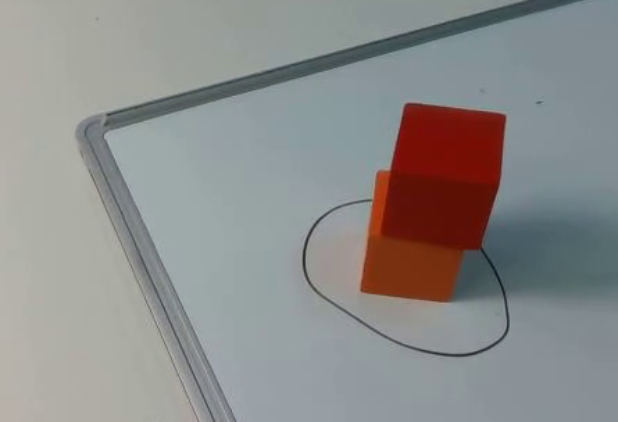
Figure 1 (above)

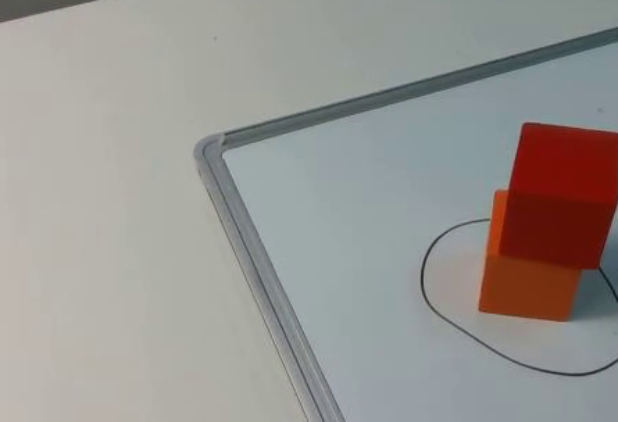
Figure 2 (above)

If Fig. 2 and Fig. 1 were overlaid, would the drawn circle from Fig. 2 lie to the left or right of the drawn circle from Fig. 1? right
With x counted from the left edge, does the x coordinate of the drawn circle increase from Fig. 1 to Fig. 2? yes
